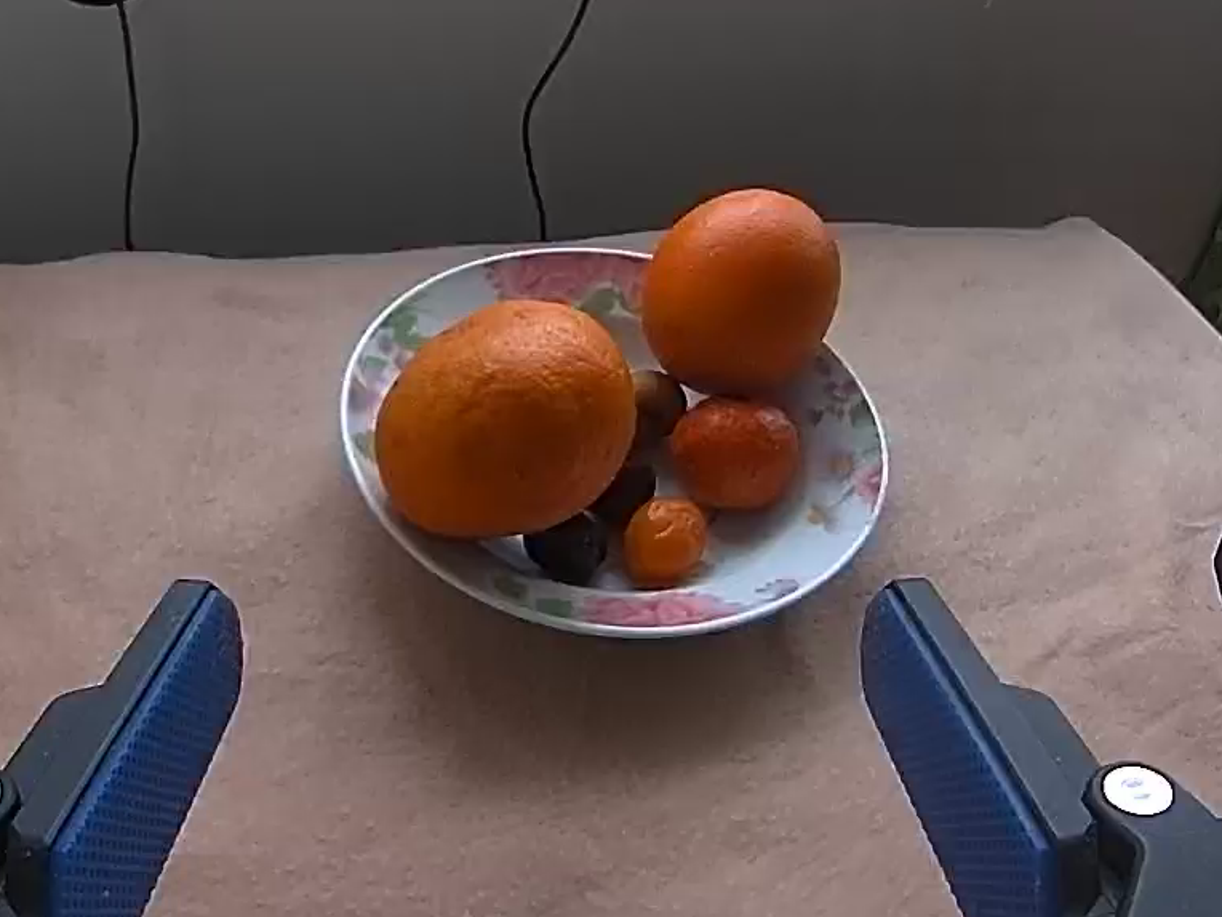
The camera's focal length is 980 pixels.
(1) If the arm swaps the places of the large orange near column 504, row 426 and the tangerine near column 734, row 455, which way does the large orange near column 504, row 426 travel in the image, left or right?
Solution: Right
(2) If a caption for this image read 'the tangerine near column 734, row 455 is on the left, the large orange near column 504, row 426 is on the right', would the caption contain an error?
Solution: Yes
